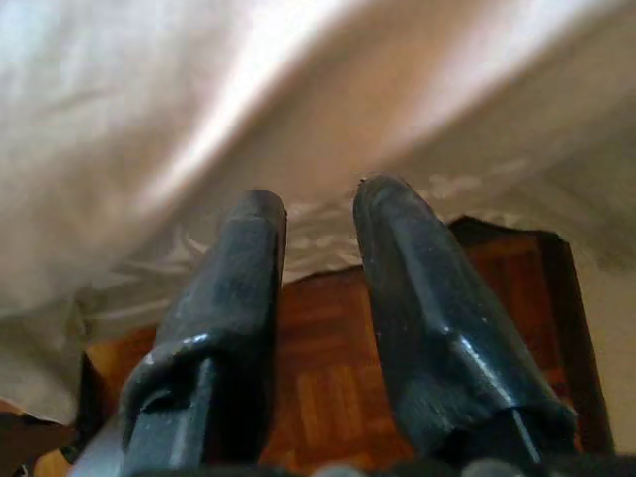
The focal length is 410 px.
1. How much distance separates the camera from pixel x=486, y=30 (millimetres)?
121
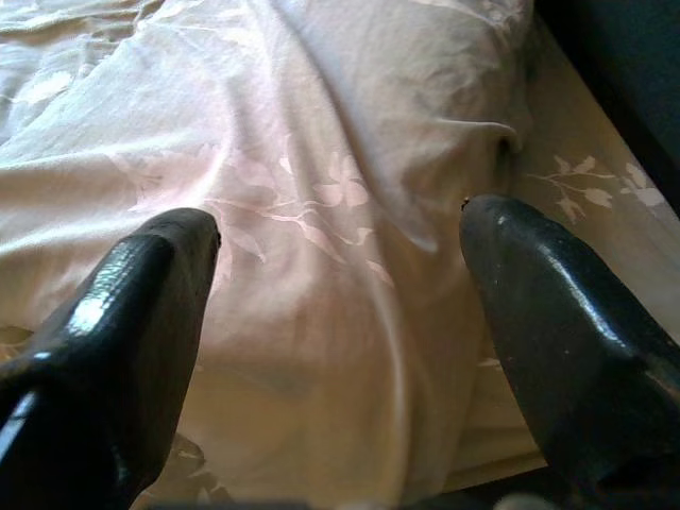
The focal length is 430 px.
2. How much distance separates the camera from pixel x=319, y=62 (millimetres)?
285
